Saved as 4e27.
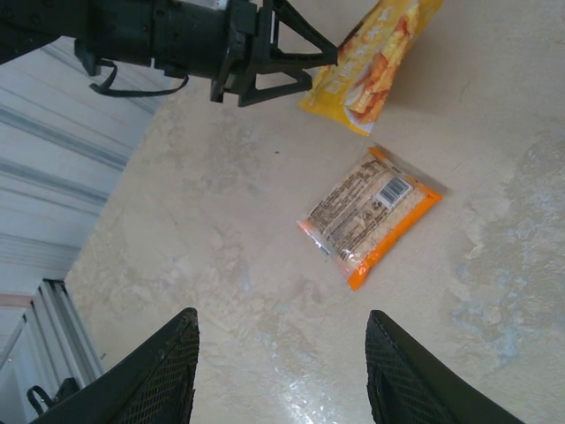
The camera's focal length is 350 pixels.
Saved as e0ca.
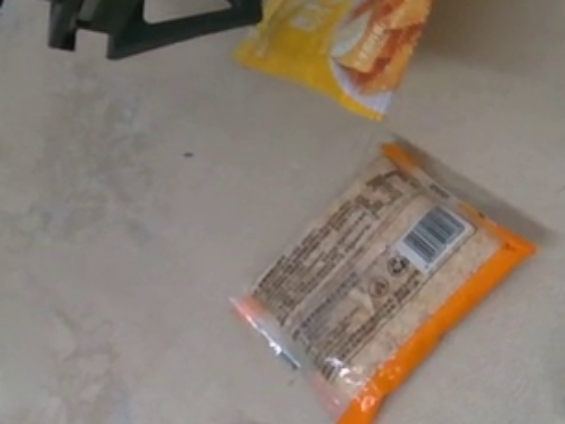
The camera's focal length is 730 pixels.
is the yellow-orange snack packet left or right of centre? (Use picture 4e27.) right
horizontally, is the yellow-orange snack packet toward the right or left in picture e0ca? right
